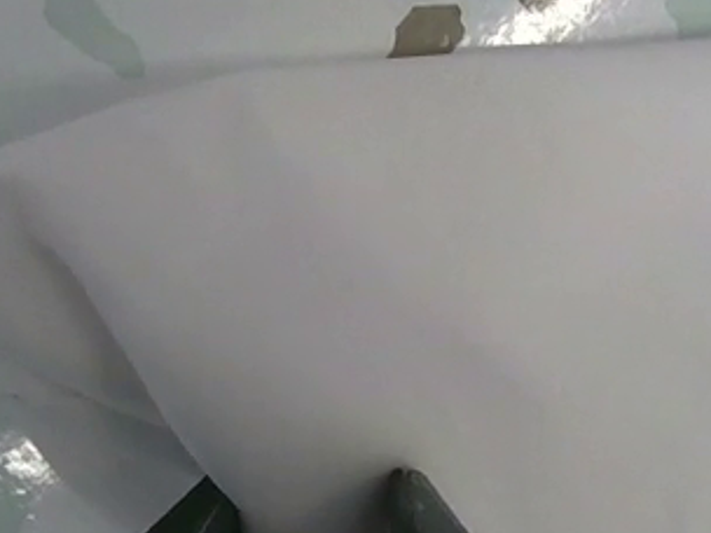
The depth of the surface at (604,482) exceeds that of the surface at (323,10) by 4 centimetres.
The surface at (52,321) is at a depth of 15 centimetres.
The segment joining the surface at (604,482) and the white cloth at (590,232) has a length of 6 centimetres.
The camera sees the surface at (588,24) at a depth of 17 centimetres.
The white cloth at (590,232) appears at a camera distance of 18 centimetres.
